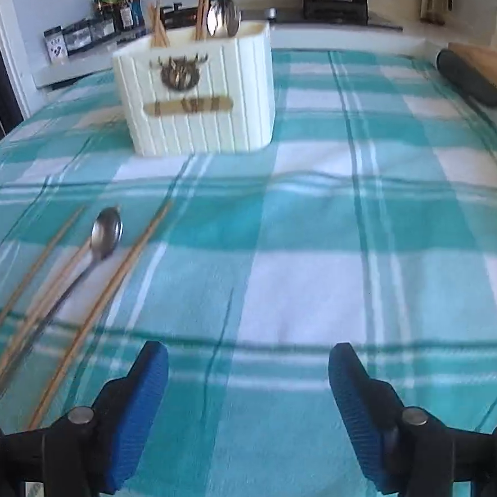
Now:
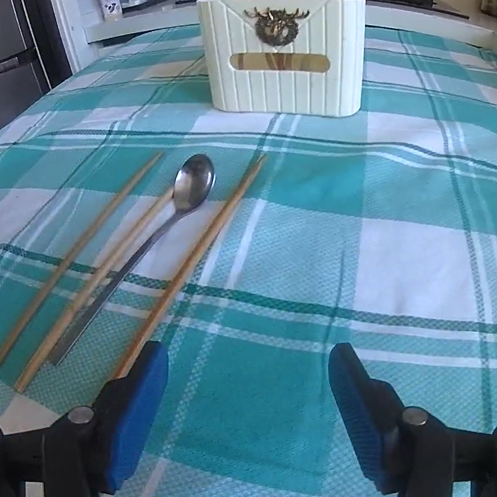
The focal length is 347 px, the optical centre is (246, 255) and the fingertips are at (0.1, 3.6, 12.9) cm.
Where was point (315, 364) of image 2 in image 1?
[199, 391]
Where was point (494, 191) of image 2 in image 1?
[402, 207]
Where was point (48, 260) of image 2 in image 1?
out of view
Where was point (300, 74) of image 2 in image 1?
[207, 116]
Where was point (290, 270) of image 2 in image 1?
[183, 308]
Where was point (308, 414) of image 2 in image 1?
[192, 435]
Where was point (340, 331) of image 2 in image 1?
[222, 362]
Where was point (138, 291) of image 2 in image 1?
[58, 334]
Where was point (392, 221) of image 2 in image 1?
[285, 252]
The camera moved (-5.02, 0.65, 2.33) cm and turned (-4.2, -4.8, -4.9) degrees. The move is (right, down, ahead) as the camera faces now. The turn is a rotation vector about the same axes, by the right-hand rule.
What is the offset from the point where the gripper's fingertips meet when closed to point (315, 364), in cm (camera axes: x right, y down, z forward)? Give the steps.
Same point in image 1: (199, 391)
Lens distortion: too large to triangulate
Estimated depth ≈ 16.1 cm
Right of the camera ≈ 3.4 cm
Down from the camera ≈ 5.3 cm
From the fingertips = (right, down, depth) − fingertips = (3.4, 5.3, 16.1) − (0.1, 3.6, 12.9) = (3.3, 1.7, 3.2) cm
Would the fingertips close on that exact spot? no
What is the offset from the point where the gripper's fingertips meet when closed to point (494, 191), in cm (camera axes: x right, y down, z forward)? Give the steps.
Same point in image 1: (402, 207)
Lens distortion: too large to triangulate
Estimated depth ≈ 23.1 cm
Right of the camera ≈ 20.6 cm
Down from the camera ≈ -5.4 cm
From the fingertips = (right, down, depth) − fingertips = (20.6, -5.4, 23.1) − (0.1, 3.6, 12.9) = (20.5, -9.0, 10.2) cm
Would the fingertips close on that exact spot? no
